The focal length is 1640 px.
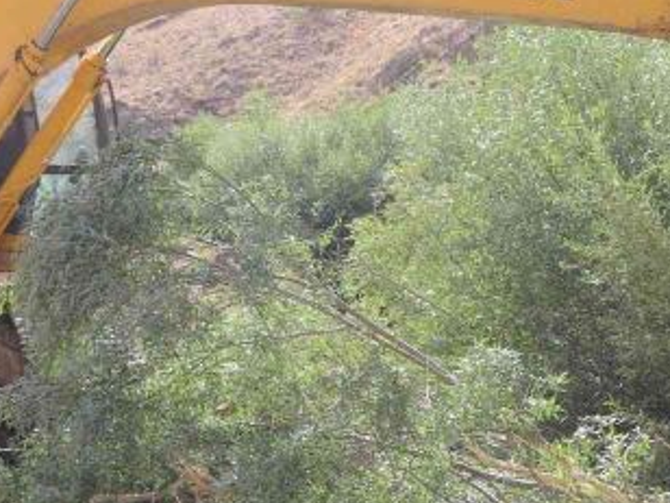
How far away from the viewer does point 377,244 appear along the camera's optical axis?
10.3 metres

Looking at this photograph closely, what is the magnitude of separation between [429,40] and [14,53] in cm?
2128

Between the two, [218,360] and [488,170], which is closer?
[218,360]

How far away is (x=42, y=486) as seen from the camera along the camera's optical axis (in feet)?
21.9

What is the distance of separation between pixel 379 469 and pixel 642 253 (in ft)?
8.73

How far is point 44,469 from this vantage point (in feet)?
22.1

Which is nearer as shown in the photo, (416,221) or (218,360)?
(218,360)

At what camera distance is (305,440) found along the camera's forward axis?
20.3ft

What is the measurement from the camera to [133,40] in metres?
42.8

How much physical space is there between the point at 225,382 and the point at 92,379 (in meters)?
0.53

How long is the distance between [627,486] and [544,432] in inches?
65.5

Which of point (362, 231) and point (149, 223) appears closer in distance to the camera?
point (149, 223)

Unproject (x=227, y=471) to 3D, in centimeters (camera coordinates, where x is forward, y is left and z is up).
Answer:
(633, 41, -84)

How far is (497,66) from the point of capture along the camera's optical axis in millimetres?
10366

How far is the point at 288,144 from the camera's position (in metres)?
19.6

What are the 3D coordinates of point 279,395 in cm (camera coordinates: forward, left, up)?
(657, 22, -57)

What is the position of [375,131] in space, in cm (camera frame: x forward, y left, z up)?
(1914, -47, 140)

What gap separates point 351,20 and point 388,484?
30050mm

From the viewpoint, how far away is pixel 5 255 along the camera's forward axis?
9123 mm

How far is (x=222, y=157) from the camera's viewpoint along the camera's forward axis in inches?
754

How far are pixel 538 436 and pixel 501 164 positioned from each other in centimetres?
296
